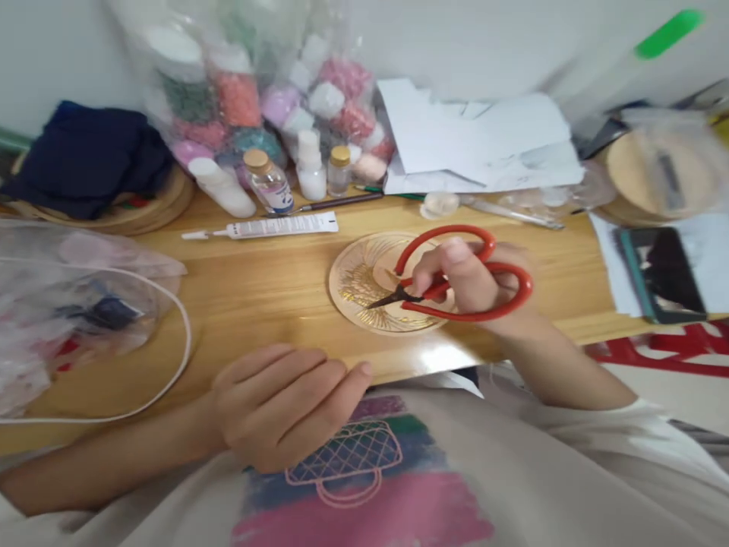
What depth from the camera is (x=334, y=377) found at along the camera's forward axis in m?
0.13

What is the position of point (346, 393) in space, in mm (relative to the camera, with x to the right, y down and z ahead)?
(-10, 83, 125)

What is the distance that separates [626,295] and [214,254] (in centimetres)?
48.4

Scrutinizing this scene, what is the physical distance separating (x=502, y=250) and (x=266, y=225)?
0.22 m

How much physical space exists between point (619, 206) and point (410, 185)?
0.822 ft

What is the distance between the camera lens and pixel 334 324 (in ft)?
0.82

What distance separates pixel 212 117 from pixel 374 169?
0.15 meters

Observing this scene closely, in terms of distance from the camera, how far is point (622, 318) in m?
0.30

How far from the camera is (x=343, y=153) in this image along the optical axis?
0.21 meters

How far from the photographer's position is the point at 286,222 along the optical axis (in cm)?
25.5

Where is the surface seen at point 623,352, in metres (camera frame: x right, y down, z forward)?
(0.926, 0.378, 0.915)

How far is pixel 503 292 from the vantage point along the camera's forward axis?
0.14 m

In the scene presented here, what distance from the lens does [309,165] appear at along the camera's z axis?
219 mm

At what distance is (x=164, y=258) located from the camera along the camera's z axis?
0.754 feet

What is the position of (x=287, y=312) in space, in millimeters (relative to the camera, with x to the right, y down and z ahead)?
(-80, 54, 245)

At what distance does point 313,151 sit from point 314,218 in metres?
0.09

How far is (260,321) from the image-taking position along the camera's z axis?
0.24 meters

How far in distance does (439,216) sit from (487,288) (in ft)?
0.59

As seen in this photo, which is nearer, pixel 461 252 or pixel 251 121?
pixel 461 252

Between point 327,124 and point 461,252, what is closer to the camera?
point 461,252
